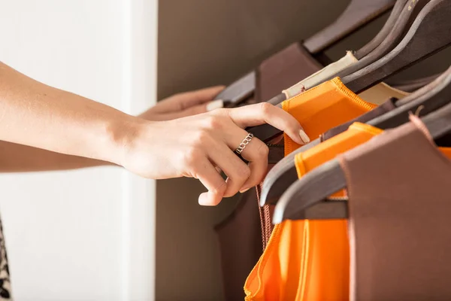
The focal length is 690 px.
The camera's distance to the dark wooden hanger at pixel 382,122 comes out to six hundred seven millimetres.
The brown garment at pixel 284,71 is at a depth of nine hundred one millimetres.
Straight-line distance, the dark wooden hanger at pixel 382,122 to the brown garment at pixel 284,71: three hundred ten millimetres.
